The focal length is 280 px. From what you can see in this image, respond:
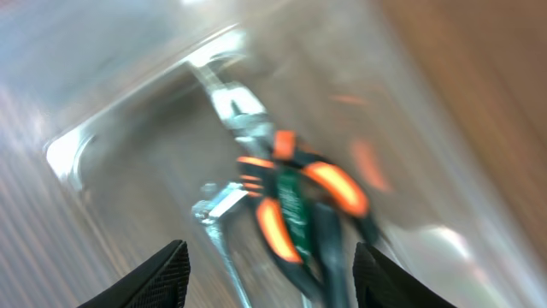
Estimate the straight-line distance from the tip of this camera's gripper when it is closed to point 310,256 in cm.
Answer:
6.9

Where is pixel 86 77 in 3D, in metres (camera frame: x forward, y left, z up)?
(0.182, 0.122, 0.050)

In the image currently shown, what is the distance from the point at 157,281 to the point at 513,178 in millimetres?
233

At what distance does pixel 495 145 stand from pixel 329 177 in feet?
0.417

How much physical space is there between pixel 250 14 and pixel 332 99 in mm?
80

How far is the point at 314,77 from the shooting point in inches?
7.40

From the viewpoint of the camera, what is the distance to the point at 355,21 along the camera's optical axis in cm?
19.0

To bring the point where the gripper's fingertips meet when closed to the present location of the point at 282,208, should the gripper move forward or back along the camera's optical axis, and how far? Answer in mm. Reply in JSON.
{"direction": "forward", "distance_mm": 61}

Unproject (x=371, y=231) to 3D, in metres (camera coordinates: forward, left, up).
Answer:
(0.167, -0.061, -0.047)

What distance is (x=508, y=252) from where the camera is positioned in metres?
0.190

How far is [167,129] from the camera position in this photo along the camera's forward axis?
18.3 cm

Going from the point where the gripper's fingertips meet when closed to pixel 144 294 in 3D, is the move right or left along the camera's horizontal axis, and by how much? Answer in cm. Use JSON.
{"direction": "left", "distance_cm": 2.9}

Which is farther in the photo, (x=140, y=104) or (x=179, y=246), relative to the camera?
(x=140, y=104)

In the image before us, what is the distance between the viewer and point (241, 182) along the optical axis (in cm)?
18.4

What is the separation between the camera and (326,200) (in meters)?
0.163

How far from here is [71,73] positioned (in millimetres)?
182

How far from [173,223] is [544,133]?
0.263 m

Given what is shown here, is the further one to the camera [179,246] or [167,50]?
[167,50]

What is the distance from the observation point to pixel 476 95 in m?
0.192

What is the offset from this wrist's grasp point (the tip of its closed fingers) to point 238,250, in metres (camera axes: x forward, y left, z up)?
(0.088, 0.021, -0.029)

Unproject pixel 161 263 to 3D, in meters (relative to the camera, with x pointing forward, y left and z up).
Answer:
(0.074, 0.029, -0.030)

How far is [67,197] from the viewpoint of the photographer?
0.590 feet

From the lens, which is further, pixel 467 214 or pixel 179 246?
pixel 467 214

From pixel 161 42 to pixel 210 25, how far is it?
0.035 m

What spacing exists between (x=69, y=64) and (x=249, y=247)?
0.170m
